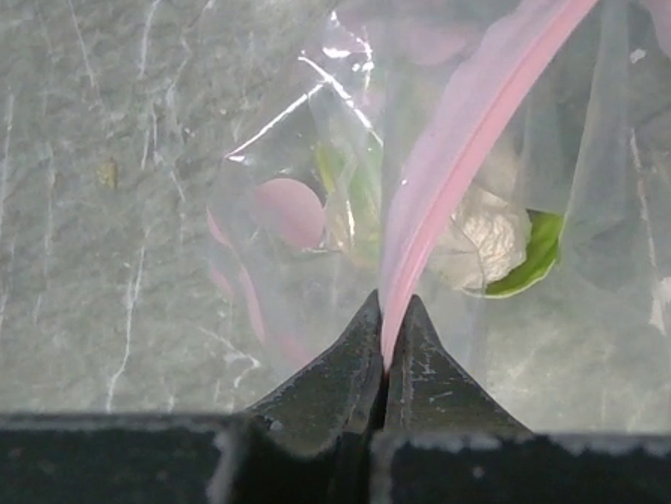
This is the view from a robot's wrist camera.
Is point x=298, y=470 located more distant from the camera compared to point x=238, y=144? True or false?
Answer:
False.
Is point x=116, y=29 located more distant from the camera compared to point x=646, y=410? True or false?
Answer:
True.
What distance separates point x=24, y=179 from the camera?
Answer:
450 mm.
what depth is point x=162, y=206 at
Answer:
421 mm.
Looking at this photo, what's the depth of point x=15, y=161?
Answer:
450 mm.
